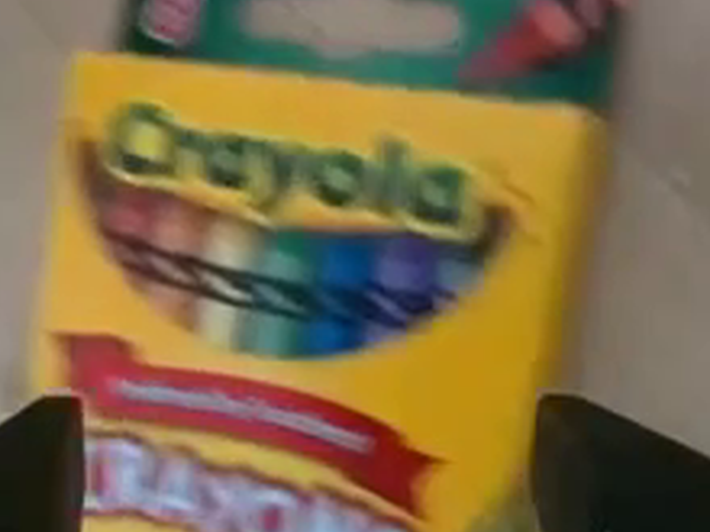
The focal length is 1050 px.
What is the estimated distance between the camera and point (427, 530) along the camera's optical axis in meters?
0.132

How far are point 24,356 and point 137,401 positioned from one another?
0.029m

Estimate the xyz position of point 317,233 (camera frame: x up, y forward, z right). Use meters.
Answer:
(0.004, 0.135, -0.005)

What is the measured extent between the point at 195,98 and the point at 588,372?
62 mm

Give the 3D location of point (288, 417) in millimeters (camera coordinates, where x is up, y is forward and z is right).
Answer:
(-20, 137, -9)

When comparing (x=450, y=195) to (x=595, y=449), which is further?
(x=450, y=195)

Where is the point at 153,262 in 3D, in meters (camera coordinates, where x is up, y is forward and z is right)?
(0.000, 0.142, -0.028)

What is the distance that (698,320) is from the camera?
13.3cm

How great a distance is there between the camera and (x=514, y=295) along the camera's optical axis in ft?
0.419

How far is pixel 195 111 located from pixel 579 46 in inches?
1.95

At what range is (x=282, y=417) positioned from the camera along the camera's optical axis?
137 millimetres

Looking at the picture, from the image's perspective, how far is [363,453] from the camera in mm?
134

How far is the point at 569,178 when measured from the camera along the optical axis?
0.413 feet

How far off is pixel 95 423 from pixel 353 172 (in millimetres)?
52

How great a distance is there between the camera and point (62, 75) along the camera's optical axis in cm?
15.8

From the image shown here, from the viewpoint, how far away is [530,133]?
12.7cm

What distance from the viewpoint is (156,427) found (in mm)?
143

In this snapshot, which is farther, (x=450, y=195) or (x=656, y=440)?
(x=450, y=195)

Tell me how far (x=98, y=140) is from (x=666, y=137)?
0.074 meters

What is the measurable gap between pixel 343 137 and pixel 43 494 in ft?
0.212
